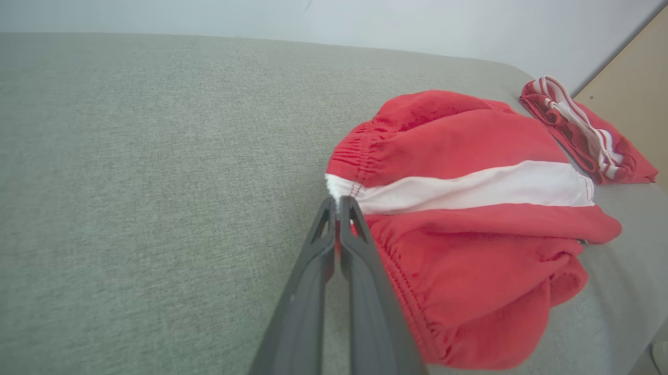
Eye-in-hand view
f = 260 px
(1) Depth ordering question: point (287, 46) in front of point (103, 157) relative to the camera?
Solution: No.
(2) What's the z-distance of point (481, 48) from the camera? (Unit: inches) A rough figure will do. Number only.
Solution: 26
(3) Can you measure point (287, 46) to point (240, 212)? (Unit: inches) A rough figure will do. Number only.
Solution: 10
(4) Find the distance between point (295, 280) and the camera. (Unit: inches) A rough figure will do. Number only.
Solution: 3
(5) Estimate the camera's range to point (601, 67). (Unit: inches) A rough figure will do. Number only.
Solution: 36
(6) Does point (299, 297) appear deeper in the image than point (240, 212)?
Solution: No.
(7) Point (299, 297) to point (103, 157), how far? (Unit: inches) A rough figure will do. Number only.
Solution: 7
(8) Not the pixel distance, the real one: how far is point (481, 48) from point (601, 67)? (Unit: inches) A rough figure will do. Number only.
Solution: 28
